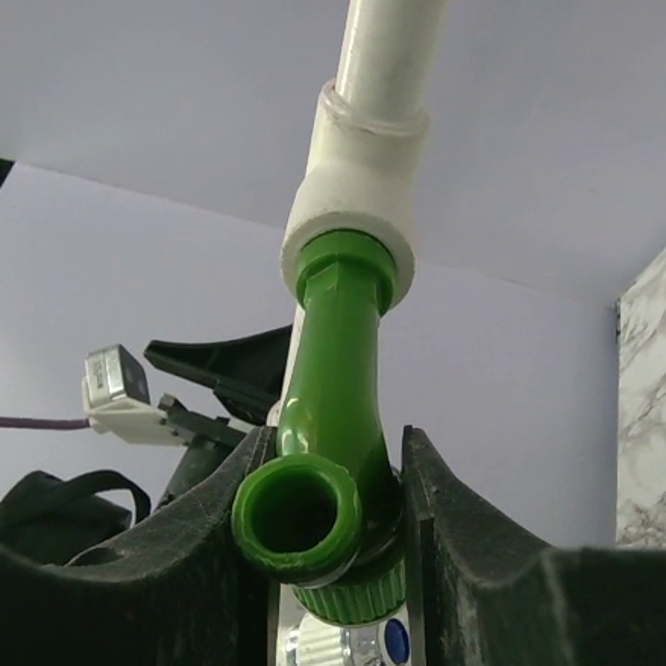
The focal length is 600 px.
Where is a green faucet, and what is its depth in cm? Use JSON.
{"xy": [317, 516], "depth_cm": 10.2}
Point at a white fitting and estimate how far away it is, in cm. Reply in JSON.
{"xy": [370, 128], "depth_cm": 16.4}
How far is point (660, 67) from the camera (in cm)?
57.6
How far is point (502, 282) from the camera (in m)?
0.92
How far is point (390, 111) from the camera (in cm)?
16.5
